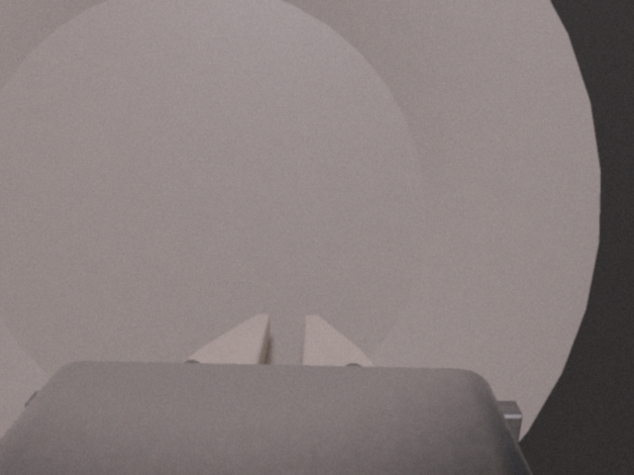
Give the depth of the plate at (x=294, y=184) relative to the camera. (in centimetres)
approx. 18.3cm

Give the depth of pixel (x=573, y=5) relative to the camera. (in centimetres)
approx. 18.7cm

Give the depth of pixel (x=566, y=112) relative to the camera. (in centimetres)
approx. 17.6cm

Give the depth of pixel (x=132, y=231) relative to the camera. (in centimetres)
approx. 18.2cm

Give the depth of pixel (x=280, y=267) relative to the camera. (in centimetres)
approx. 18.5cm

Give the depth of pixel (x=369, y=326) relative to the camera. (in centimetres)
approx. 18.9cm

